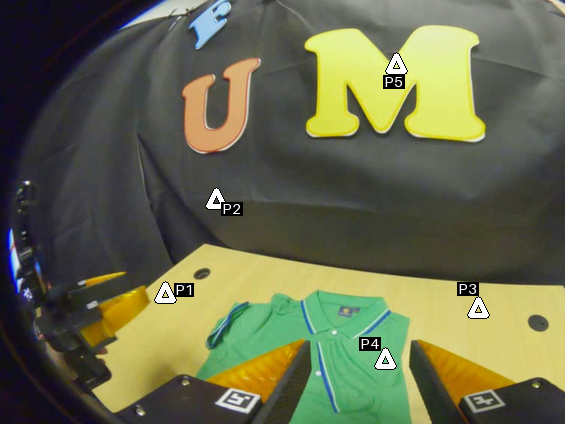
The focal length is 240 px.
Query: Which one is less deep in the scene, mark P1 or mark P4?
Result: Mark P4.
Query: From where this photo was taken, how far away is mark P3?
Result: 12.3 inches.
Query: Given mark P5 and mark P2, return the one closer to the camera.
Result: Mark P5.
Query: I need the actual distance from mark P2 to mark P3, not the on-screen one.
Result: 29.1 inches.
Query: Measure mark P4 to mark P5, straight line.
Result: 23.6 inches.
